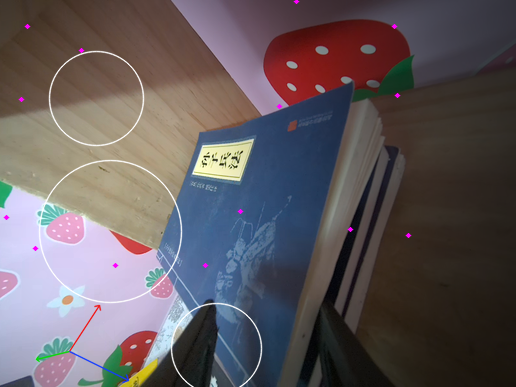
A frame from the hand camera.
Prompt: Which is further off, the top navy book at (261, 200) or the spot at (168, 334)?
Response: Of the two, the top navy book at (261, 200) and the spot at (168, 334), the farther is the spot at (168, 334).

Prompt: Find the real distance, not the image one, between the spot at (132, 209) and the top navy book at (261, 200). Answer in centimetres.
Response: As the crow flies, the spot at (132, 209) to the top navy book at (261, 200) is 14.7 centimetres.

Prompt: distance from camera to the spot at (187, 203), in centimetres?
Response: From the viewpoint of this photo, the spot at (187, 203) is 20.7 centimetres away.

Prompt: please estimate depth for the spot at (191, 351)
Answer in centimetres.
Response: The camera is separated from the spot at (191, 351) by 6.8 centimetres.

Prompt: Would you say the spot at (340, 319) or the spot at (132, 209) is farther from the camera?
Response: Measured from the camera, the farther of the spot at (340, 319) and the spot at (132, 209) is the spot at (132, 209).

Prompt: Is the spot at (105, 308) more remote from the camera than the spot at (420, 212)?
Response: Yes

